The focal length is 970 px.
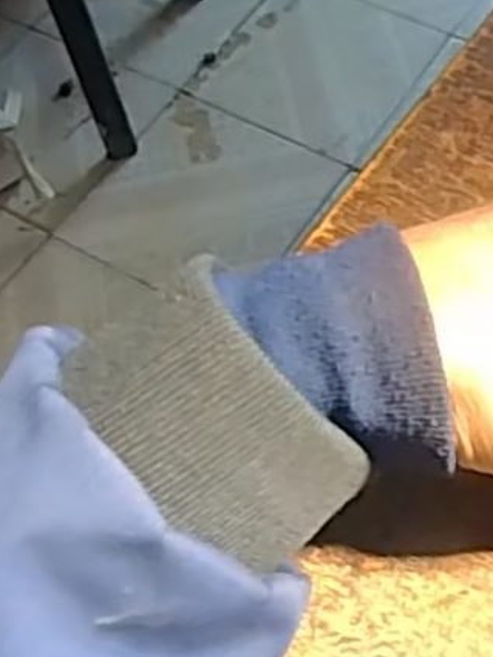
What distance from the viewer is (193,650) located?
0.216 metres

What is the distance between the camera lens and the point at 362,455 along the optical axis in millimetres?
215

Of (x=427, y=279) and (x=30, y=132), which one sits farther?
(x=30, y=132)

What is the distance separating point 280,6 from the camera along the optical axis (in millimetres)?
1456

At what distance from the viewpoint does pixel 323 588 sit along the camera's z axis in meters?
0.260

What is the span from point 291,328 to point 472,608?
101mm

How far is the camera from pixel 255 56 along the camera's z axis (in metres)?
1.419

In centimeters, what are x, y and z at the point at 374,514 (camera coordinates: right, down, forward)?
(3.6, 5.1, 26.8)

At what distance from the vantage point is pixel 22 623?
20.0 cm

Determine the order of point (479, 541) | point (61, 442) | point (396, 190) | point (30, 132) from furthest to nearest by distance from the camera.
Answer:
point (30, 132), point (396, 190), point (479, 541), point (61, 442)

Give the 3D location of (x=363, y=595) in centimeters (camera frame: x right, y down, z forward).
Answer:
(3.1, 7.1, 25.8)

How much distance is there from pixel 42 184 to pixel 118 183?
3.96 inches

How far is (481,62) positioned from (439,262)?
158mm

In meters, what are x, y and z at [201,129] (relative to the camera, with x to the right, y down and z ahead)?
(-0.062, -0.278, 1.352)

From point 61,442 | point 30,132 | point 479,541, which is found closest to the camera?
point 61,442

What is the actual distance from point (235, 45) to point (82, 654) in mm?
1316

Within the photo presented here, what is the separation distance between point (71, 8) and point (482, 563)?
1.040m

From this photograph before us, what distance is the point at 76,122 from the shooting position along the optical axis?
1355mm

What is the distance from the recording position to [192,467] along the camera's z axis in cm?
20.3

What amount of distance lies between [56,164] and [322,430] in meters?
1.192

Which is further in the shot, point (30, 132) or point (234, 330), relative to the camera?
point (30, 132)

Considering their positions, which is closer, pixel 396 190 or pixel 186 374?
pixel 186 374

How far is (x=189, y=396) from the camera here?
0.201 metres
